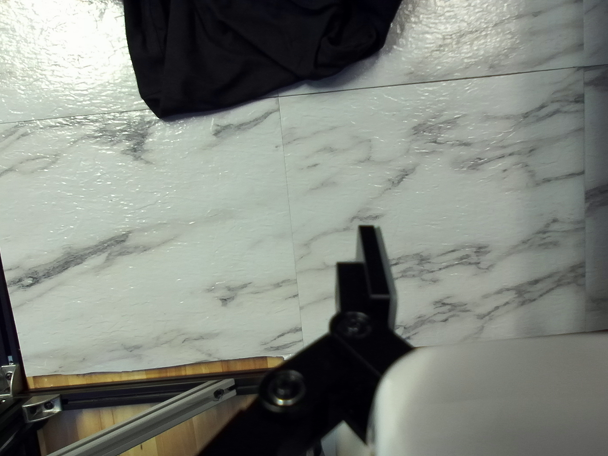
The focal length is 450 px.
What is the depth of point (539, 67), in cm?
45.2
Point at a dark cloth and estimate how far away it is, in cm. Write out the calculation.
Location: (220, 51)
Edges: (131, 58), (361, 58)
Span in pixels = 361 - 131 = 230 px
Real span ≈ 22.3 cm
Depth = focal length × real span / span in pixels = 450 × 22.3 / 230 = 43.6 cm
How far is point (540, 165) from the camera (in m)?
0.467
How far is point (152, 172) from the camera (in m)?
0.465
